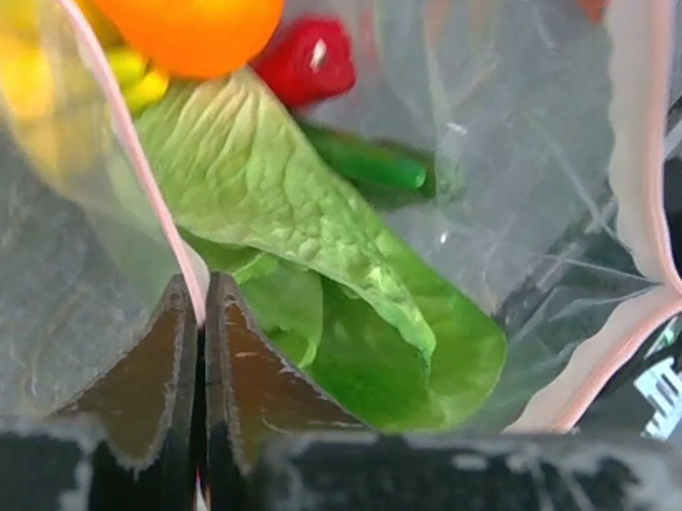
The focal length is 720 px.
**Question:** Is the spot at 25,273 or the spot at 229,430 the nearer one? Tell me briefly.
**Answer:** Looks like the spot at 229,430.

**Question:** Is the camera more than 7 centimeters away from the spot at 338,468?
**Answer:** No

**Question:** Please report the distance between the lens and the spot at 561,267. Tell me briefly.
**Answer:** 51.3 centimeters from the camera.

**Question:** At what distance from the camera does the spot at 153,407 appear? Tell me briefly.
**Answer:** Maybe 8.1 centimeters.

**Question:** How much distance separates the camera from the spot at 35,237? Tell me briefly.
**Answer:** Roughly 36.3 centimeters from the viewpoint.

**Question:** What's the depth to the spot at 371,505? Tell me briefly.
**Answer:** Somewhere near 3.4 centimeters.

